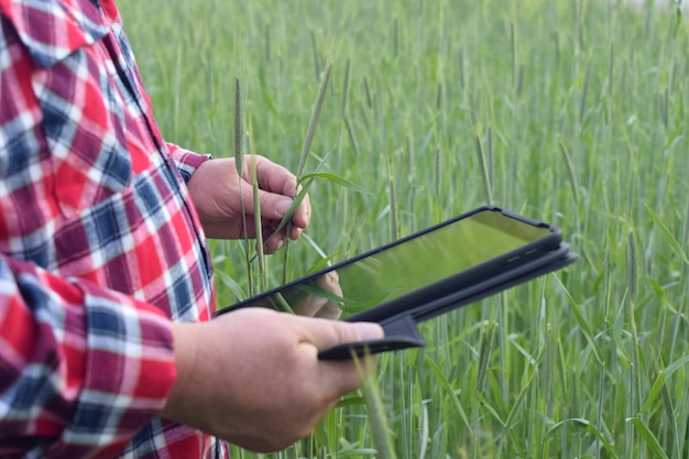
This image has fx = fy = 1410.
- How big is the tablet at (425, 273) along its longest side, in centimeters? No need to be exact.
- 25 centimeters, roughly.
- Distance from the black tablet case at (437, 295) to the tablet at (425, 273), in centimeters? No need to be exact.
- Close to 8 centimeters.
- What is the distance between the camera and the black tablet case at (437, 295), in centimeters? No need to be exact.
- 94 centimeters or so.
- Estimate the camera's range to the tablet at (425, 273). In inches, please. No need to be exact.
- Maybe 40 inches.
